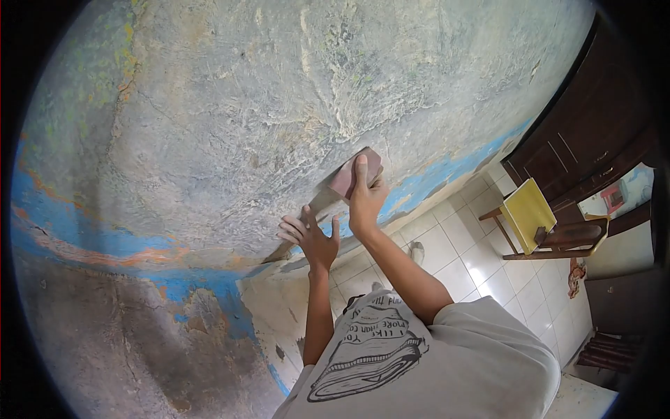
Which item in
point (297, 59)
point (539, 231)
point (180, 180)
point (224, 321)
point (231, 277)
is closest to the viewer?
point (297, 59)

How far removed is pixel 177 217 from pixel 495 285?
1925 millimetres

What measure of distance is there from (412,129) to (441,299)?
0.34 metres

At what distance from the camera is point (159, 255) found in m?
0.30

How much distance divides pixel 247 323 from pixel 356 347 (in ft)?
1.41

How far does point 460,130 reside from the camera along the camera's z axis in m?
0.49

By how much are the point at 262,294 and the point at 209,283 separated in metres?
0.30

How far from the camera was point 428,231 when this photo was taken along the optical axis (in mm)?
1520

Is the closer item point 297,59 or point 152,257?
point 297,59

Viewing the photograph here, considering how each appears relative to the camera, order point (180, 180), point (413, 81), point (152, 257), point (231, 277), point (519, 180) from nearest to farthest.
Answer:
point (180, 180) < point (413, 81) < point (152, 257) < point (231, 277) < point (519, 180)

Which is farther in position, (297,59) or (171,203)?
(171,203)

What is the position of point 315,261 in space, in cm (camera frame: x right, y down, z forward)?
(-5.7, 10.4, 49.8)

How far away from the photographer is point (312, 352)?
40.5 cm

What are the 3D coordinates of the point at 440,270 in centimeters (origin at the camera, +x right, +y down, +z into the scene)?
(75.3, 40.0, 145.8)

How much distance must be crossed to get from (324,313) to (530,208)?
147.5 cm

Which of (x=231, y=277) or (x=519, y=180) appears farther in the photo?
(x=519, y=180)

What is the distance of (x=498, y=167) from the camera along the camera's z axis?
5.105ft

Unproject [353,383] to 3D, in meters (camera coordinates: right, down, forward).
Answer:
(0.019, 0.226, 0.228)

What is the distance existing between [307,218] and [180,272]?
13.64 inches

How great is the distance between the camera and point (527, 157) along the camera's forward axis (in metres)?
1.31

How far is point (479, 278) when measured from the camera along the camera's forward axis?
1.41m

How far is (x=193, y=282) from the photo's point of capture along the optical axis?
0.47m

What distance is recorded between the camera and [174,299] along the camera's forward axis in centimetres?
37.3
